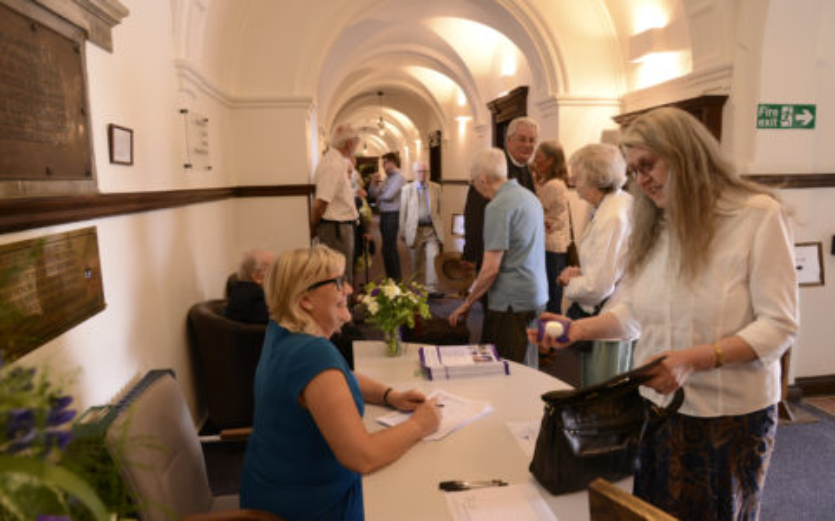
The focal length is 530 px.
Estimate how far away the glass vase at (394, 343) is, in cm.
232.8
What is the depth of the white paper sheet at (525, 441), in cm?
156.6
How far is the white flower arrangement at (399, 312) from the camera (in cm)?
223.4
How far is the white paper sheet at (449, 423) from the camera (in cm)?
169.9
